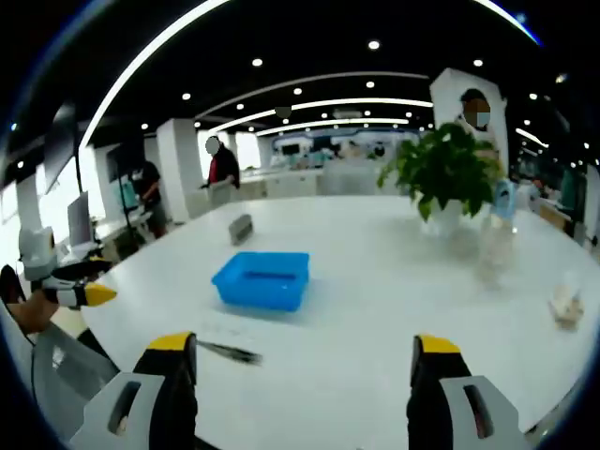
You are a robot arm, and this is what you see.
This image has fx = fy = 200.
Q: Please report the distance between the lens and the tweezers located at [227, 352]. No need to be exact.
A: 0.25 metres
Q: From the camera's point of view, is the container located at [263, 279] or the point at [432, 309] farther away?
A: The container located at [263, 279]
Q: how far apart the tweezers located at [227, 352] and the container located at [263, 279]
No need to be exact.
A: 0.19 metres
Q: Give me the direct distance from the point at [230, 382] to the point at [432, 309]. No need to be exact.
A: 0.34 metres
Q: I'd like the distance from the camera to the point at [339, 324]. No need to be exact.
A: 0.29 metres
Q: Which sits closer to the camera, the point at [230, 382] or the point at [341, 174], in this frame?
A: The point at [230, 382]
